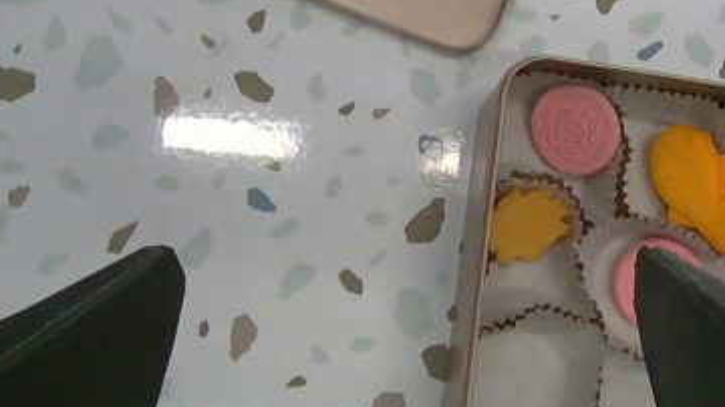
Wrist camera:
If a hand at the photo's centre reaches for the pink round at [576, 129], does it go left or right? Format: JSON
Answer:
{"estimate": "right"}
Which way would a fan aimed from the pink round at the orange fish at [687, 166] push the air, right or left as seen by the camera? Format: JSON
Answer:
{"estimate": "right"}
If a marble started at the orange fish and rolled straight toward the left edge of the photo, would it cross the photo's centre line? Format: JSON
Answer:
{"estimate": "yes"}
